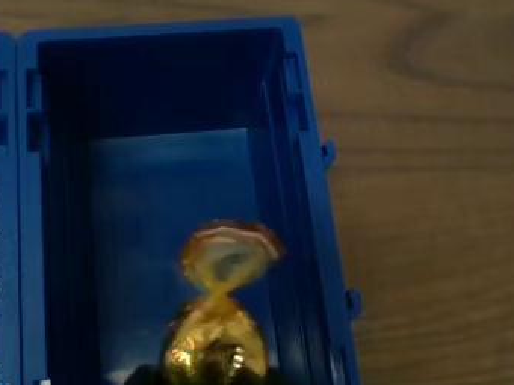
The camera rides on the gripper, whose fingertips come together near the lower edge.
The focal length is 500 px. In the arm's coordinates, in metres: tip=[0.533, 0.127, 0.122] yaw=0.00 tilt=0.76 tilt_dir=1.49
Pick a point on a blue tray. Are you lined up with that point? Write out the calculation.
Blue tray: at (304, 166)
Spot straight below the gripper: (219, 367)
Offset right in the picture ≈ 0.031 m
Offset up in the picture ≈ 0.064 m
Picture right, in the arm's axes = (cos(yaw), sin(yaw)) = (cos(0.00), sin(0.00)) = (1.000, 0.000)
Picture up, in the arm's axes = (-sin(yaw), cos(yaw)) = (0.000, 1.000)
Move = offset right × picture right + offset up × picture up = 0.031 × (1.000, 0.000) + 0.064 × (0.000, 1.000) = (0.031, 0.064) m
Target = tip + move = (0.533, 0.127) + (0.031, 0.064) = (0.564, 0.191) m
Length of the move = √(0.031² + 0.064²) = 0.071 m
Lined up (within 0.02 m)? 0.071 ≥ 0.02, so no
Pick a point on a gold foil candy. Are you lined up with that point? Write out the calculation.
Gold foil candy: at (219, 348)
Spot straight below the gripper: (219, 367)
Offset right in the picture ≈ -0.001 m
Offset up in the picture ≈ 0.004 m
Picture right, in the arm's axes = (cos(yaw), sin(yaw)) = (cos(0.00), sin(0.00)) = (1.000, 0.000)
Picture up, in the arm's axes = (-sin(yaw), cos(yaw)) = (0.000, 1.000)
Move = offset right × picture right + offset up × picture up = -0.001 × (1.000, 0.000) + 0.004 × (0.000, 1.000) = (-0.001, 0.004) m
Target = tip + move = (0.533, 0.127) + (-0.001, 0.004) = (0.532, 0.131) m
Length of the move = √((-0.001)² + 0.004²) = 0.004 m
Lined up (within 0.02 m)? 0.004 < 0.02, so yes
